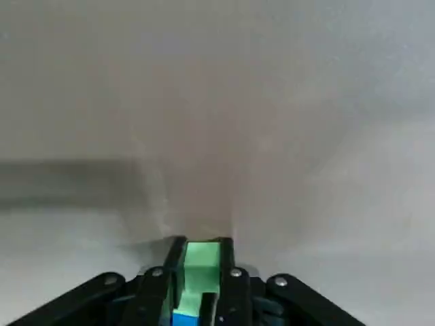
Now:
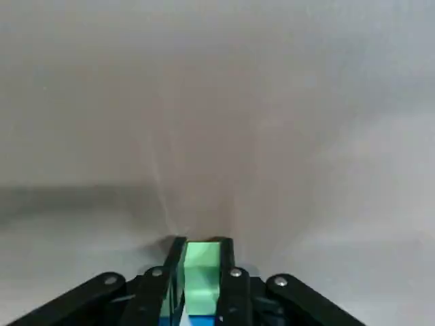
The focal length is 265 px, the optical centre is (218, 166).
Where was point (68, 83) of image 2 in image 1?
[33, 31]
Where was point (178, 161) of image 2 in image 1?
[155, 128]
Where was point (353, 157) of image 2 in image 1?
[344, 132]
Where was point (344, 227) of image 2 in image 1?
[330, 207]
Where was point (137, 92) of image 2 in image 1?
[111, 47]
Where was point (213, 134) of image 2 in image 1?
[193, 99]
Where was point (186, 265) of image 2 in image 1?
moved
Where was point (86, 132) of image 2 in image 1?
[54, 90]
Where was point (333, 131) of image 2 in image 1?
[324, 101]
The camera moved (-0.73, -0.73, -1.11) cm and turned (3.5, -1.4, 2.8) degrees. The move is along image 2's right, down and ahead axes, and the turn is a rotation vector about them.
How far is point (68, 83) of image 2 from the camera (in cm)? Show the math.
Same point in image 1: (33, 31)
Lens distortion: small
Corrected for the turn = (33, 31) rotated by (-3.5, 1.4, -2.8) degrees = (42, 61)
Disparity in x = 42 − 68 = -26 px
Pixels from centre = 42 − 218 = -176 px
Depth = (focal length × move right − pixels from centre × move ahead) / disparity = (265 × (-0.73) − (-176) × (-1.11)) / (-26) = (-193.45 − 195.36) / (-26) = -388.81 / (-26) = 15.0 cm
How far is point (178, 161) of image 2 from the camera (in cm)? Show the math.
Same point in image 1: (155, 128)
Lens distortion: small
Corrected for the turn = (155, 128) rotated by (-3.5, 1.4, -2.8) degrees = (161, 147)
Disparity in x = 161 − 178 = -17 px
Pixels from centre = 161 − 218 = -57 px
Depth = (focal length × move right − pixels from centre × move ahead) / disparity = (265 × (-0.73) − (-57) × (-1.11)) / (-17) = (-193.45 − 63.27) / (-17) = -256.72 / (-17) = 15.1 cm
